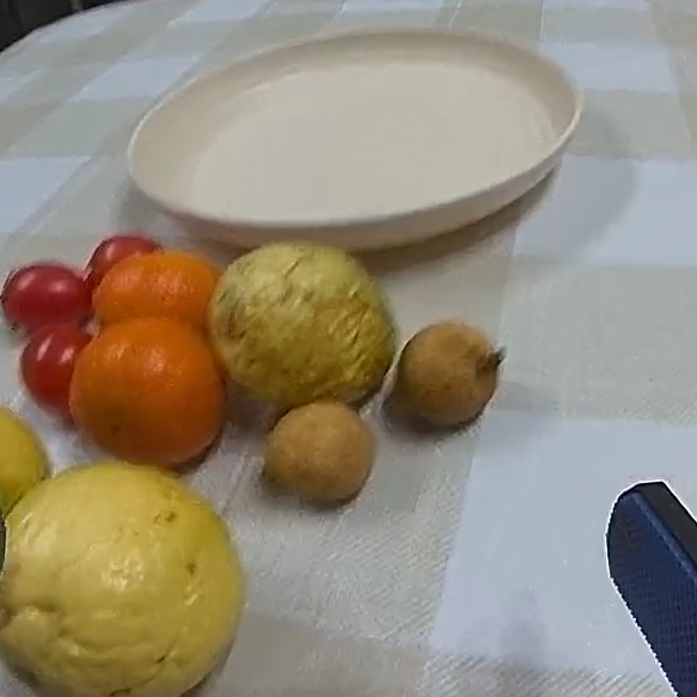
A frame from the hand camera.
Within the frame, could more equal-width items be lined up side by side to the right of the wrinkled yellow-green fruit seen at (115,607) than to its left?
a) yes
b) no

a)

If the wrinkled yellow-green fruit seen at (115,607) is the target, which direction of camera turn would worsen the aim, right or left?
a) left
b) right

b)

